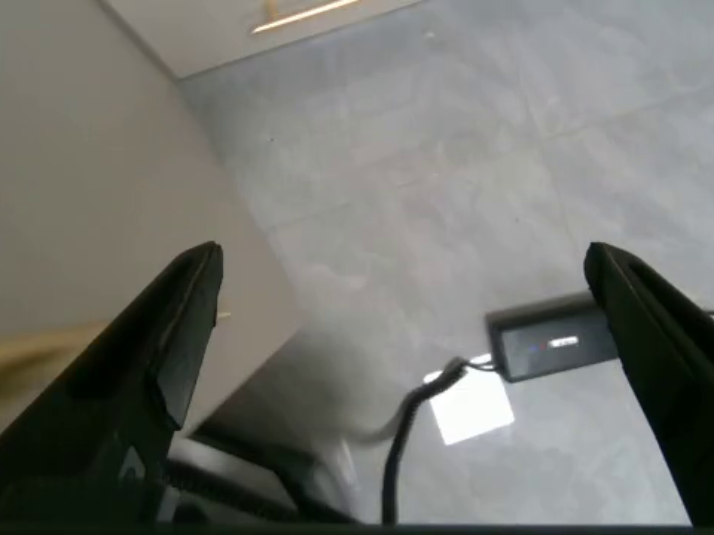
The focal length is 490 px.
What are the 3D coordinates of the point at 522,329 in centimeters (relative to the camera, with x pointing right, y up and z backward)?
(27.7, -10.3, -80.6)

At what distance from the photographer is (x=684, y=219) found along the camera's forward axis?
848 millimetres

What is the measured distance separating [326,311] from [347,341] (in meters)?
0.062

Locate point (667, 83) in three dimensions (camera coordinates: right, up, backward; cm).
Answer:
(55.6, 32.9, -85.3)

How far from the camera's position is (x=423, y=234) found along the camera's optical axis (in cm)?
84.6

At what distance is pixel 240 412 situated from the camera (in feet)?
2.790

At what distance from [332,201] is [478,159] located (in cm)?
26.5

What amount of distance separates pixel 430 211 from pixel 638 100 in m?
0.427

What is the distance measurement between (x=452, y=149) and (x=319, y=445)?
567 mm

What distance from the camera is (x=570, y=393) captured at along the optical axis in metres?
0.826

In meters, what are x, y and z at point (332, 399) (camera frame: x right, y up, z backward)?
(-0.041, -0.228, -0.845)

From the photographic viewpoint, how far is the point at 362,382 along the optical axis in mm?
843

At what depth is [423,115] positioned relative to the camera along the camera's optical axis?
0.845 meters

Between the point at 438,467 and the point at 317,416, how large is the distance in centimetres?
22.4

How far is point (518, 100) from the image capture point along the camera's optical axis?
0.849 meters

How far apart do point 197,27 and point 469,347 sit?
0.635m

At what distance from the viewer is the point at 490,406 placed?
83.0 cm

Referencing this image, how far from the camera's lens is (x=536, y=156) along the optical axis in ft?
2.787
